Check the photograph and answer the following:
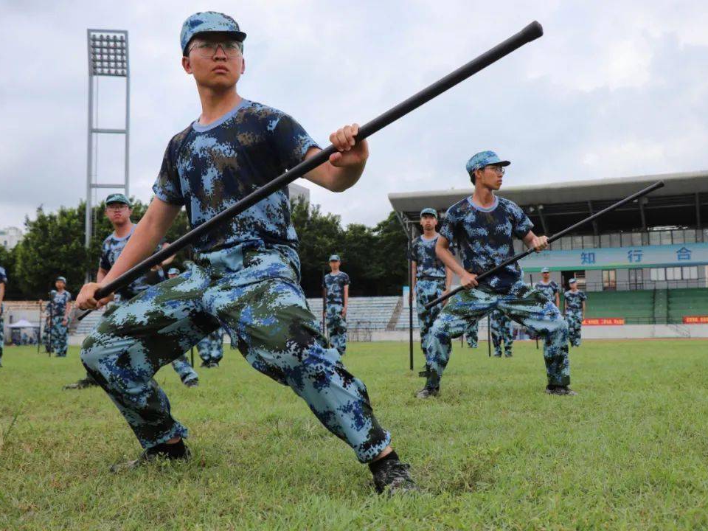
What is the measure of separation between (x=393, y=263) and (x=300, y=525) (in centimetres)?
5066

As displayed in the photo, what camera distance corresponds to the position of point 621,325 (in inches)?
1346

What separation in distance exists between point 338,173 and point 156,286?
1.14 meters

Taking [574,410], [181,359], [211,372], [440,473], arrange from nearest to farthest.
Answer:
[440,473], [574,410], [181,359], [211,372]

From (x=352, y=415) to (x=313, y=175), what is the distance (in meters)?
1.05

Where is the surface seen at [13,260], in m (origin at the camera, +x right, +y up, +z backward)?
(-26.21, 0.37, -53.05)

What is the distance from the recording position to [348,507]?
262 centimetres

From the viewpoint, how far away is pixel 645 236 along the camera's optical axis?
43.7 m

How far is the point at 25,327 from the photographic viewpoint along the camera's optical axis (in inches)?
1409

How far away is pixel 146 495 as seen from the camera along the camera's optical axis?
114 inches

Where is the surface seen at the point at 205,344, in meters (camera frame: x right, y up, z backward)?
(-2.61, -1.39, -12.10)

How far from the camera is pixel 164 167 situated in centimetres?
357

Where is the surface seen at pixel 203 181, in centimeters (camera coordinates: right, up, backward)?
(-72, 40, -327)

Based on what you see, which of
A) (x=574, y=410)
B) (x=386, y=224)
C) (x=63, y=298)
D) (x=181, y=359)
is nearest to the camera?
(x=574, y=410)

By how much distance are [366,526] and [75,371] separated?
1035 cm

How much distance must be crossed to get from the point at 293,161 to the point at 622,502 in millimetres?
1957

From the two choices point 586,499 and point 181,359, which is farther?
point 181,359

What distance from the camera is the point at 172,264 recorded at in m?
44.3

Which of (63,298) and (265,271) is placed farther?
(63,298)

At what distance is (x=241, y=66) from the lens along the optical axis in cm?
336

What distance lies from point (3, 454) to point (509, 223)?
4.63m

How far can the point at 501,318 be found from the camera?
15.1m

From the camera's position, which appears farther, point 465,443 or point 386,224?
point 386,224
